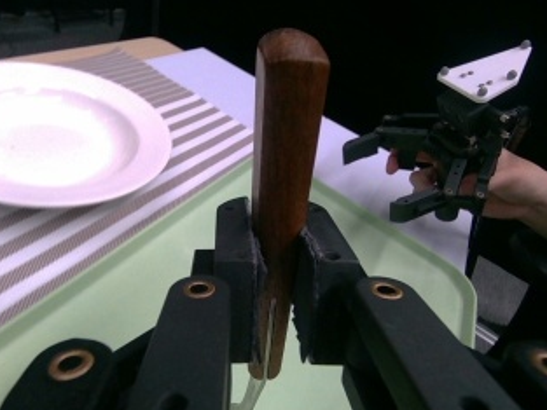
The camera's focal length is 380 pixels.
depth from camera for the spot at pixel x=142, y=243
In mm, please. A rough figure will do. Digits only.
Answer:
288
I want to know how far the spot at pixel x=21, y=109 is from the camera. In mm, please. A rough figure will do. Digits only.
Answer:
340
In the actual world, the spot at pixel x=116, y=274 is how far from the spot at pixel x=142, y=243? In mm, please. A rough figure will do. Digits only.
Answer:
34
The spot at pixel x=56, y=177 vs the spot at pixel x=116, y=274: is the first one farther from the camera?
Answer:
yes
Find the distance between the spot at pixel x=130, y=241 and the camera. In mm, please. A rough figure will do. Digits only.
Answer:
275
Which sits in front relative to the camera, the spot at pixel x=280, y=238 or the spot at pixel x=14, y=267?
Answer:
spot at pixel x=280, y=238
